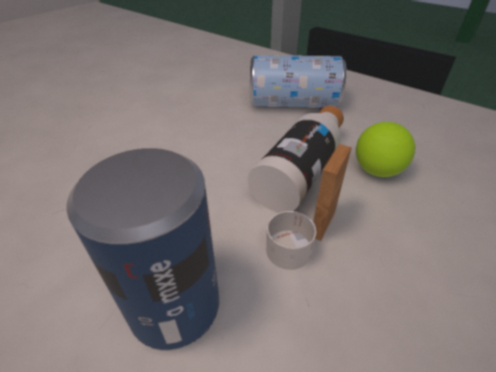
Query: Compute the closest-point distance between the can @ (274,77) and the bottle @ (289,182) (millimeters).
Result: 41
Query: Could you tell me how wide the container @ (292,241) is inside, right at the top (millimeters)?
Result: 37
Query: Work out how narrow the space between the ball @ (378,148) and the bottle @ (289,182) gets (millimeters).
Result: 17
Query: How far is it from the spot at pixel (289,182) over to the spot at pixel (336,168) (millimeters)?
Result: 52
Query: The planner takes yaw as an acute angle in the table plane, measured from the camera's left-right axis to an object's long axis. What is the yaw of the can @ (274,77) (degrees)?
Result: 3
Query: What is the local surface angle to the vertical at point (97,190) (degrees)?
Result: 90
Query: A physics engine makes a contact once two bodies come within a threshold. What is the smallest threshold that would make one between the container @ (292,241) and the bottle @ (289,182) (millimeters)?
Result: 15
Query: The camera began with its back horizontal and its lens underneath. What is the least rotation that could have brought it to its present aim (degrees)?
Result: 48
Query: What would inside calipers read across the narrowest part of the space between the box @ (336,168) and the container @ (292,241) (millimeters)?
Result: 5
